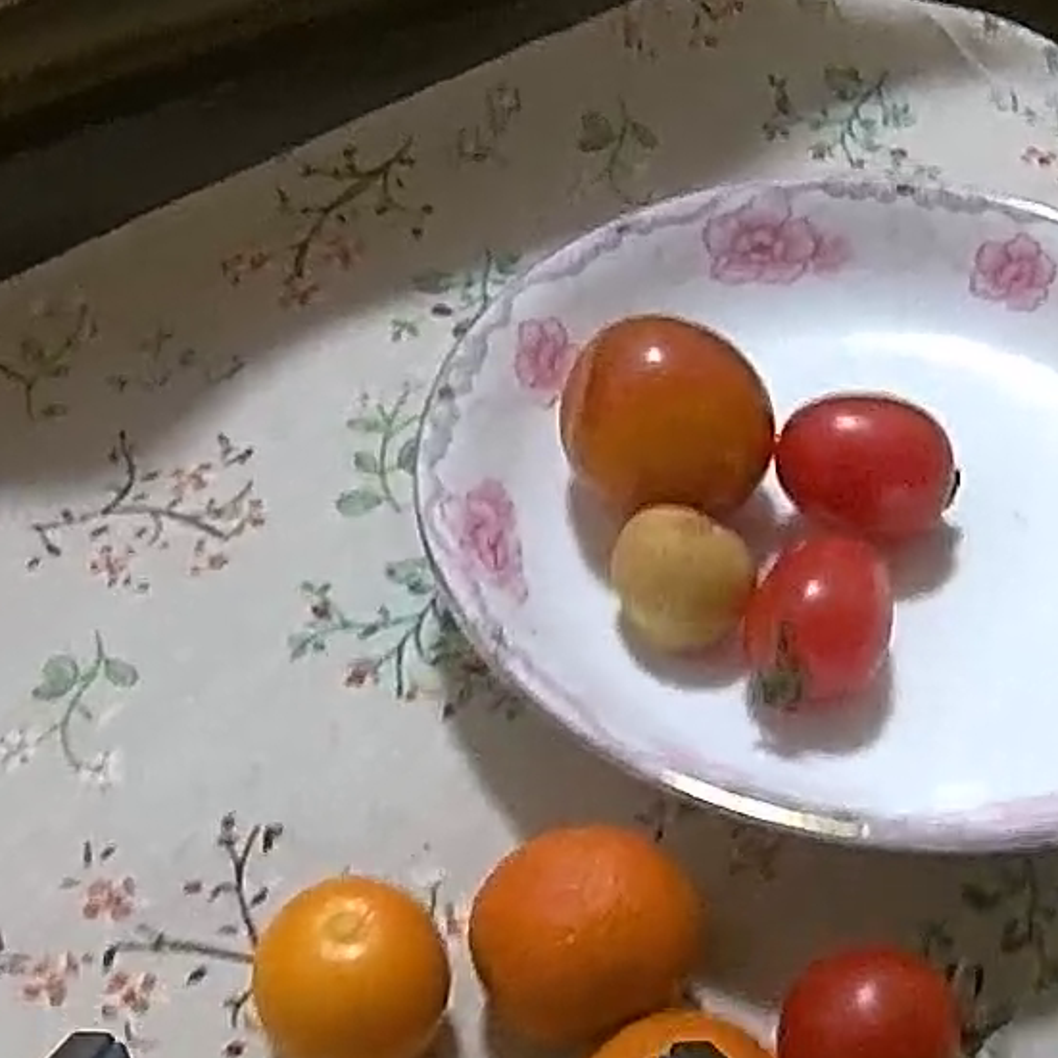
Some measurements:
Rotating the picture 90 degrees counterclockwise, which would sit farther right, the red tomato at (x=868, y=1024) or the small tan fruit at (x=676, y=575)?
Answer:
the red tomato
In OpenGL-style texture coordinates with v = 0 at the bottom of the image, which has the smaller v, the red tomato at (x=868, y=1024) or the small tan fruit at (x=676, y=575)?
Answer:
the red tomato
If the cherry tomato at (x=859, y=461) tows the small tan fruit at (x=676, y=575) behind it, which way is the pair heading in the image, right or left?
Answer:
right
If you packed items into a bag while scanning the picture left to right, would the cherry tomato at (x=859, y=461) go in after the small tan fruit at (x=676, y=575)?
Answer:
yes
